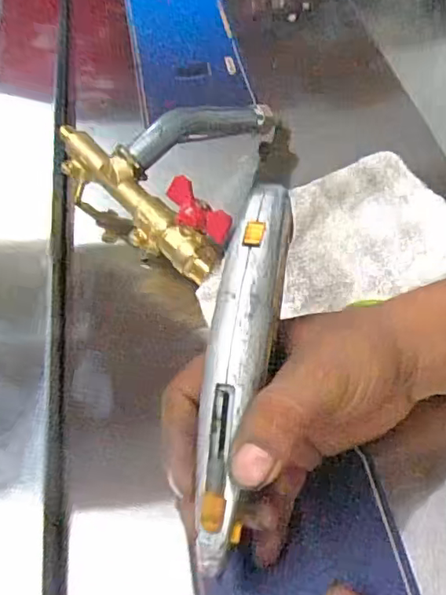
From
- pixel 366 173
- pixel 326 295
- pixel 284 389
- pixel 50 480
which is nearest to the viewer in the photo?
pixel 284 389

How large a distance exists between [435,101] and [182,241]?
1.580 m

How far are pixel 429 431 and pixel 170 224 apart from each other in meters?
0.194

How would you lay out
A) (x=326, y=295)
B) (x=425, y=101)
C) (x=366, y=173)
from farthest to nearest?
(x=425, y=101) > (x=366, y=173) > (x=326, y=295)

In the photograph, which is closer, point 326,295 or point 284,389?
point 284,389

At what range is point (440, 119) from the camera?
1701mm

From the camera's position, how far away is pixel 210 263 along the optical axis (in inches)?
13.49

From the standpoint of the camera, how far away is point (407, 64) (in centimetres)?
168.8

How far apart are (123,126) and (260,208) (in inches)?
19.70

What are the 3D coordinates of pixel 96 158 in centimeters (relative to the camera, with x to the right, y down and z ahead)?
(-8.4, -9.2, 37.9)

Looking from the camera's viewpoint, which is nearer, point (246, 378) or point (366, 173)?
point (246, 378)

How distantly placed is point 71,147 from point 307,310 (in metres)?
0.195

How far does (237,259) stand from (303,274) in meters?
0.124

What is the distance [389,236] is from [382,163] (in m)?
0.071

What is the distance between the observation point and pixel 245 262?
0.233 m

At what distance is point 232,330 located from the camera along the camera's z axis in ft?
0.740

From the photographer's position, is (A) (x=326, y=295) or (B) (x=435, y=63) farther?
(B) (x=435, y=63)

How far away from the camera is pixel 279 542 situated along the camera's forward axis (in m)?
0.259

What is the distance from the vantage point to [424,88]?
1.651m

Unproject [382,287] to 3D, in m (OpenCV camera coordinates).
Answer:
(0.098, -0.006, 0.347)

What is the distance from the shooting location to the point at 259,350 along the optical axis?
22.6 centimetres

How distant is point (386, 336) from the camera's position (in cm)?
25.7

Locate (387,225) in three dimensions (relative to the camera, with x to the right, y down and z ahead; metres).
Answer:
(0.107, -0.047, 0.365)
